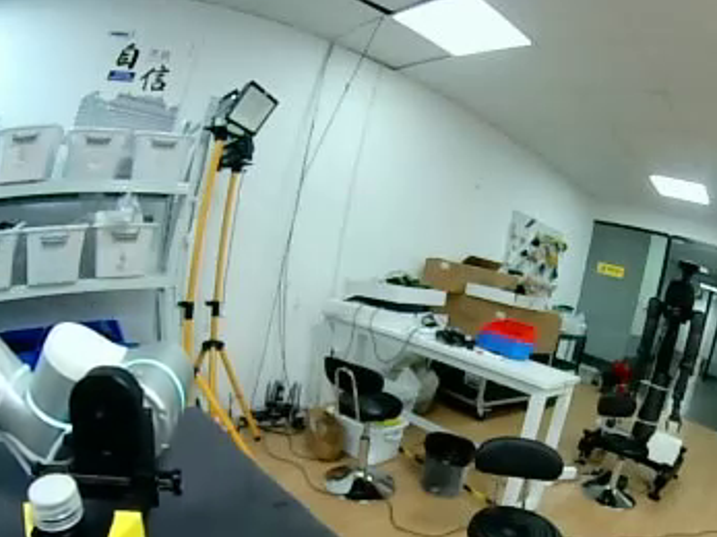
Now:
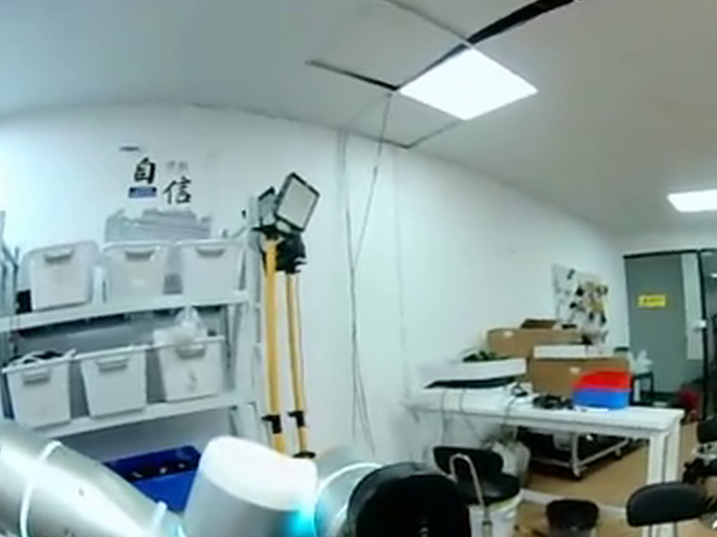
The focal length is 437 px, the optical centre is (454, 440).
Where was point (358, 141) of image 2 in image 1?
[343, 55]
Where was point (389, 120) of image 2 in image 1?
[376, 41]
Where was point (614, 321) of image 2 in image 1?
[566, 279]
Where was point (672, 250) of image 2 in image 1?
[644, 229]
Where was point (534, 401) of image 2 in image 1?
[437, 334]
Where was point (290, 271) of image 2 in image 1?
[236, 170]
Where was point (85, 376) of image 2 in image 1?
[29, 248]
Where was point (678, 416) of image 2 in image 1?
[572, 381]
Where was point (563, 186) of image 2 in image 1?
[545, 139]
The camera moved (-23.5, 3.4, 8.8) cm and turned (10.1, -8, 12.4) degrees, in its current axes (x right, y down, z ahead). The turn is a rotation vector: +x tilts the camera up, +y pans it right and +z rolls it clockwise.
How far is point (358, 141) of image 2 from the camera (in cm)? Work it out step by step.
Same point in image 1: (343, 55)
Lens distortion: too large to triangulate
Depth by eye ≈ 218.0 cm
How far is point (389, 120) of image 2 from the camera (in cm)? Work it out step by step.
Same point in image 1: (376, 41)
Lens distortion: too large to triangulate
Depth by eye ≈ 207.4 cm
